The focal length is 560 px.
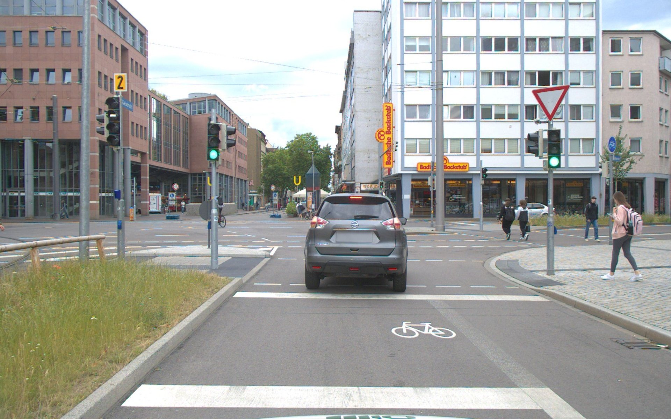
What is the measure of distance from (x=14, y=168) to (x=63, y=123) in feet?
21.2

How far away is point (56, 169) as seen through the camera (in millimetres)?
47700

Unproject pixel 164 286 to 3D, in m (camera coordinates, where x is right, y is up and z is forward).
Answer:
(-2.49, -1.08, 7.96)

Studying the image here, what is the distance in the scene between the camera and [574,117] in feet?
162

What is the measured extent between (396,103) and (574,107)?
1554cm

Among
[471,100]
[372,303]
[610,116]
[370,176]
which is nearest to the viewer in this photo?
[372,303]

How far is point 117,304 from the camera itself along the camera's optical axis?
624 centimetres

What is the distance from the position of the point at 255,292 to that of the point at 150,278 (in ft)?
6.93

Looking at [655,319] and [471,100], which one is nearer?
[655,319]

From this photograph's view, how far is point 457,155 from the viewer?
49.1 m

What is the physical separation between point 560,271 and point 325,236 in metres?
6.44

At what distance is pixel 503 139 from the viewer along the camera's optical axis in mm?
49307

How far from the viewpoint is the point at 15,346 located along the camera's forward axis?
15.2ft

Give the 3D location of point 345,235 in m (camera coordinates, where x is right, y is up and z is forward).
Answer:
(0.07, -0.45, 9.16)

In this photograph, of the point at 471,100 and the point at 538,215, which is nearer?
the point at 538,215

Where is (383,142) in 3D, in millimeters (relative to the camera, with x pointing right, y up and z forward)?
(3895, 5477, 51075)

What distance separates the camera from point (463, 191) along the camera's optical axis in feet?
179

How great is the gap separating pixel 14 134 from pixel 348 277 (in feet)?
163

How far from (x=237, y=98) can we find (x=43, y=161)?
33.2m

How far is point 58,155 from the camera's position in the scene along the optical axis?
48.0 m

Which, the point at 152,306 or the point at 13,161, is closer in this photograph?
the point at 152,306

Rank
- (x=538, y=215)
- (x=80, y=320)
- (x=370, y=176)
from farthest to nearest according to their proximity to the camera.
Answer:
(x=370, y=176)
(x=538, y=215)
(x=80, y=320)

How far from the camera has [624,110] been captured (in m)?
49.7
